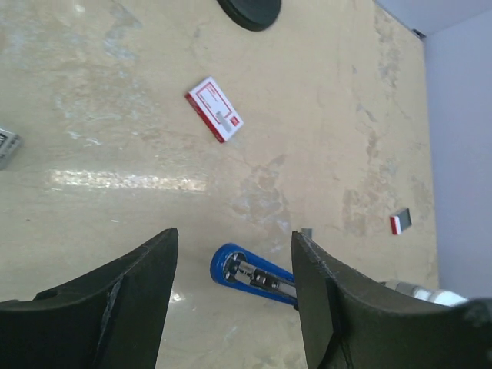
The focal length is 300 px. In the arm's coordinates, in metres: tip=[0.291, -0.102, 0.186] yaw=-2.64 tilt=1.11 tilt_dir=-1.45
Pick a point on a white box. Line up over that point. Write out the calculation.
White box: at (207, 99)
Spot straight below the gripper: (131, 233)
Offset right in the picture ≈ 0.072 m
Offset up in the picture ≈ 0.150 m
Picture right, in the arm's axes = (cos(yaw), sin(yaw)) = (cos(-2.64), sin(-2.64)) = (-0.877, -0.481)
Picture up, in the arm's axes = (-sin(yaw), cos(yaw)) = (0.481, -0.877)
Move = offset right × picture right + offset up × picture up = 0.072 × (-0.877, -0.481) + 0.150 × (0.481, -0.877) = (0.009, -0.166) m
Goal = tip + move = (0.291, -0.102) + (0.009, -0.166) = (0.300, -0.268) m
Length of the move = √(0.009² + (-0.166)²) = 0.166 m
Lined up already (within 0.02 m)? 0.166 ≥ 0.02, so no
